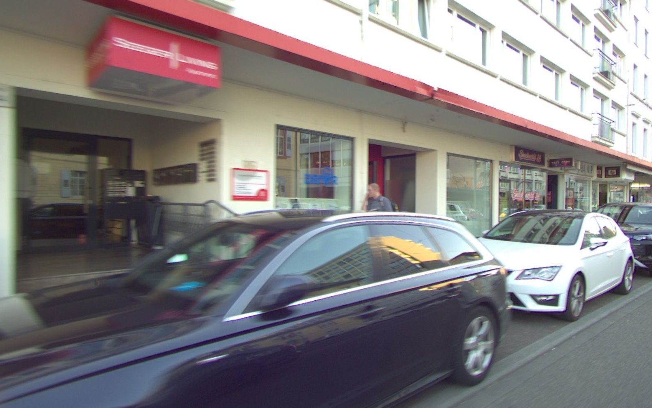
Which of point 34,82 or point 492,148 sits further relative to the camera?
point 492,148

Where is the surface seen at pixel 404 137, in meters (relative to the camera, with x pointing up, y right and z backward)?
(1.50, 1.84, -9.52)

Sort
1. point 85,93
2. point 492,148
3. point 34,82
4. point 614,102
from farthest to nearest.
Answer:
point 614,102
point 492,148
point 85,93
point 34,82

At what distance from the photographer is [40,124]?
315 inches

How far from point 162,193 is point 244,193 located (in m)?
2.78

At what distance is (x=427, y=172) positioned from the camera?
1072 cm

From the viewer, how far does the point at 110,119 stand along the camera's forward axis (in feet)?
28.9

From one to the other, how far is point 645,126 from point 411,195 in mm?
20610

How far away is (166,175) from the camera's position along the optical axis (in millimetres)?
8132

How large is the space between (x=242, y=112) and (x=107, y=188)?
149 inches

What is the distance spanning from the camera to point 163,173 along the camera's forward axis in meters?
8.21

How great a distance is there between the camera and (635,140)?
23.2 meters

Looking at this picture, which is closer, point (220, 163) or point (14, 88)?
point (14, 88)

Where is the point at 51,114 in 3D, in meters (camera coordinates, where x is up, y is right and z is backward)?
(1.67, -5.35, -8.14)

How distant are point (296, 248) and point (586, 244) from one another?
456cm

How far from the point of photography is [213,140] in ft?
22.3

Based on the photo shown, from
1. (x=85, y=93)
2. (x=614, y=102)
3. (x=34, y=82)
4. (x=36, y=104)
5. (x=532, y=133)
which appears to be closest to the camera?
(x=34, y=82)

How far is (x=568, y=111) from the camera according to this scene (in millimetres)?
16243

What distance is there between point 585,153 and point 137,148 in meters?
15.9

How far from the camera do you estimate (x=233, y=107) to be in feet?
21.9

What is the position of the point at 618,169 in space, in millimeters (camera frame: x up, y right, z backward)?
(1513, 13469, -18476)

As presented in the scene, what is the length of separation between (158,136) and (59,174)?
23.1 feet

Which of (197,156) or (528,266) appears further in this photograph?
(197,156)
